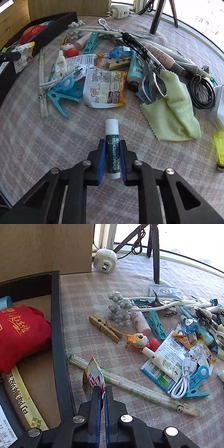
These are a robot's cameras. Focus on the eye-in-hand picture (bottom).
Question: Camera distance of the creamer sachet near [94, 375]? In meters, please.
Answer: 0.13

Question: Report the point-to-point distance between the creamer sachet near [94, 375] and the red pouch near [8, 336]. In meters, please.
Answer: 0.11

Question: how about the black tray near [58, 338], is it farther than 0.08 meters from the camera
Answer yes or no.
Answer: yes

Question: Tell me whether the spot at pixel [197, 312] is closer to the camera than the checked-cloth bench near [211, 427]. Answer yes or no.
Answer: no

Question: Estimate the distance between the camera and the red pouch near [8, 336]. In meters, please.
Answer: 0.13

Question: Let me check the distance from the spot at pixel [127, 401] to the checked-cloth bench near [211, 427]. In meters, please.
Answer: 0.15

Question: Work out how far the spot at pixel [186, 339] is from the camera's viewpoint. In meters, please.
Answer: 0.23

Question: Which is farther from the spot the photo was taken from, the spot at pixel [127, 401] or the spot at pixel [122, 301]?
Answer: spot at pixel [122, 301]

